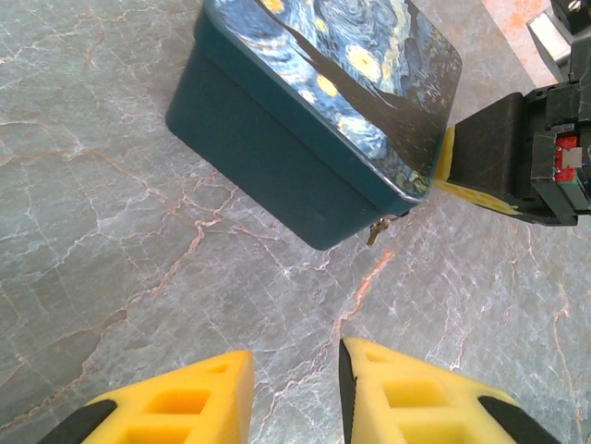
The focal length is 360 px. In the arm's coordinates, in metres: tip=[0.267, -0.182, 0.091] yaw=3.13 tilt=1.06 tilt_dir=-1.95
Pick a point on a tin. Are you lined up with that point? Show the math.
Tin: at (323, 111)
Where the gripper would land if it went straight down: (194, 382)
Offset right in the picture: about 0.017 m
Offset up in the picture: about 0.099 m
Picture right, in the arm's axes = (cos(yaw), sin(yaw)) = (cos(3.13), sin(3.13)) = (-1.000, 0.012)
Picture up, in the arm's axes = (-sin(yaw), cos(yaw)) = (-0.012, -1.000)
Move = offset right * picture right + offset up * picture up = 0.017 * (-1.000, 0.012) + 0.099 * (-0.012, -1.000) = (-0.018, -0.099) m
Target = tip + move = (0.267, -0.182) + (-0.018, -0.099) = (0.249, -0.281) m
Length of the move = sqrt((-0.018)^2 + (-0.099)^2) = 0.101 m
Lined up (within 0.02 m)? 0.101 >= 0.02, so no
